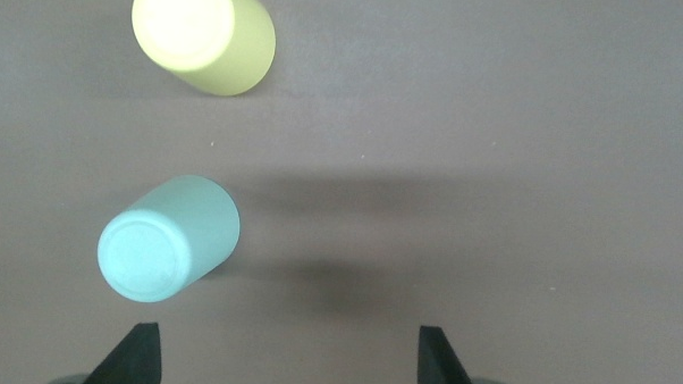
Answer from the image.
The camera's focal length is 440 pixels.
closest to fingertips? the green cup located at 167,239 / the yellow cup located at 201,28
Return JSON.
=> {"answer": "green cup"}
